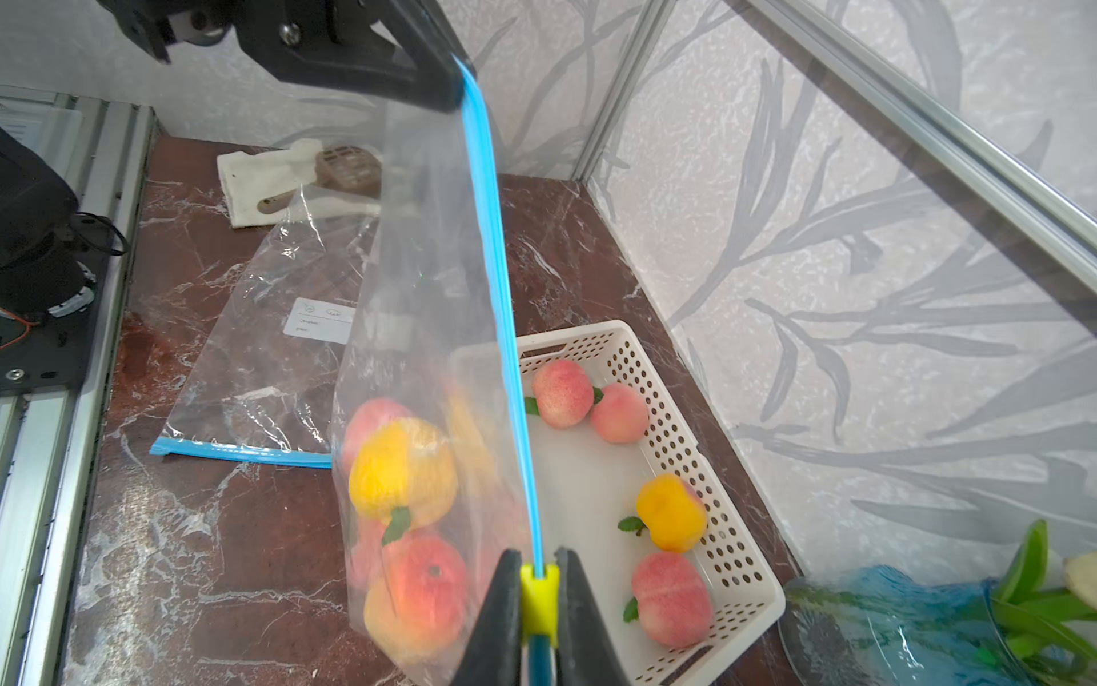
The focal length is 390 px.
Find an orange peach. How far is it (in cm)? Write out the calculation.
Location: (668, 584)
Edge pixels: (638, 607), (708, 591)
Apparent size = sqrt((708 - 638)^2 + (607 - 591)^2) = 72 px
True size ≈ 7.0 cm
Distance = focal length * true size / apparent size = 390 * 7.0 / 72 = 37.9 cm
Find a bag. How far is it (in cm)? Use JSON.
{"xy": [253, 403], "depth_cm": 38.9}
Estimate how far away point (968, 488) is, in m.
0.401
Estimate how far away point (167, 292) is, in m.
0.417
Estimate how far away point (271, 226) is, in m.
0.507
